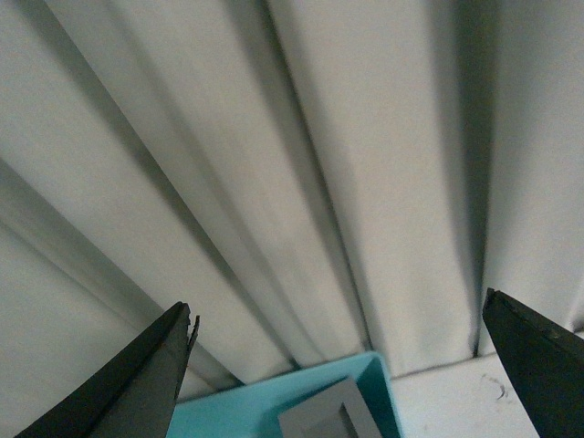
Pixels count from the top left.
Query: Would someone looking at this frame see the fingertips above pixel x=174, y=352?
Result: yes
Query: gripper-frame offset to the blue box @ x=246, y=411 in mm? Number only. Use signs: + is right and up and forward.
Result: (-62, -331, 179)
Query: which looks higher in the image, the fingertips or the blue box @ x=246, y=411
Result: the fingertips
